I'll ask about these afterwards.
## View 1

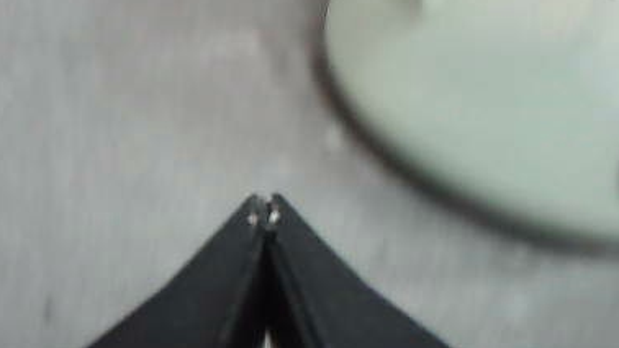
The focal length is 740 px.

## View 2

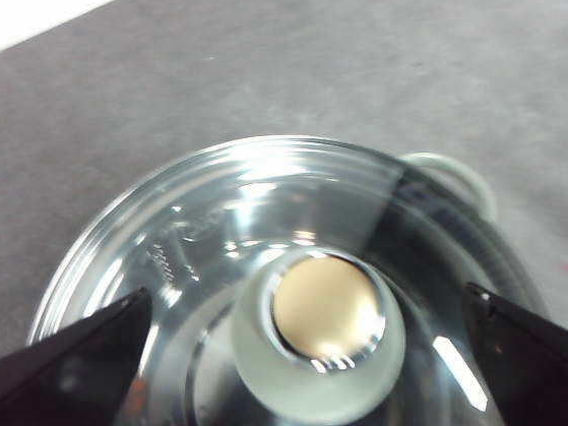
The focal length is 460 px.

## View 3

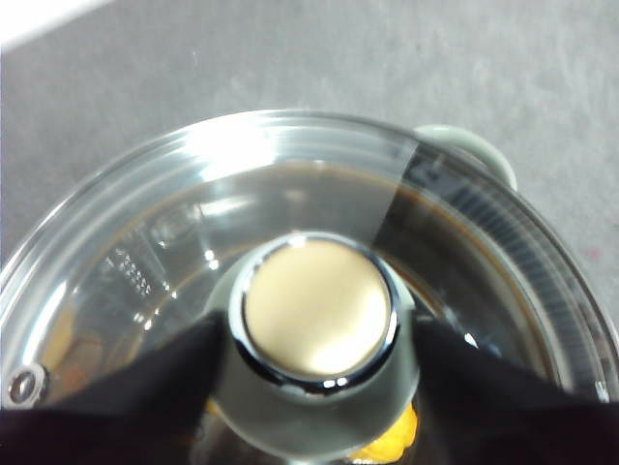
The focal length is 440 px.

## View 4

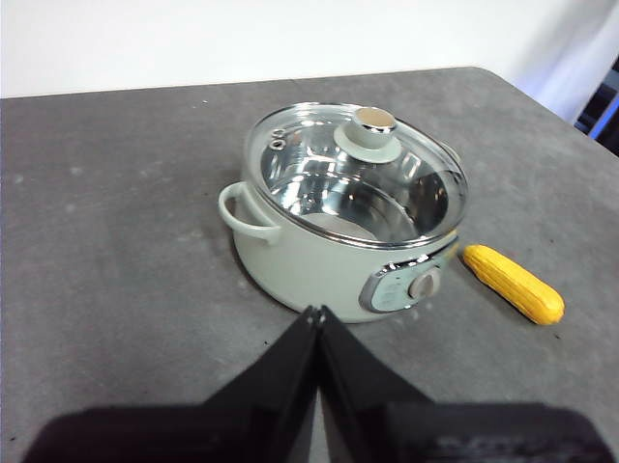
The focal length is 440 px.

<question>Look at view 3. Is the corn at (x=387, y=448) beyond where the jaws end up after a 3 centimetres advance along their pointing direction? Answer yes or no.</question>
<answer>yes</answer>
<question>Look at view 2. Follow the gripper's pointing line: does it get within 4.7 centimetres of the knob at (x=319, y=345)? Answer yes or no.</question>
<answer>yes</answer>
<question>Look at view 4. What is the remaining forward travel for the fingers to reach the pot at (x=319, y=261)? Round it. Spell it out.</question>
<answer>twenty-five centimetres</answer>
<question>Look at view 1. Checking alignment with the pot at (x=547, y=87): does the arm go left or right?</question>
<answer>right</answer>
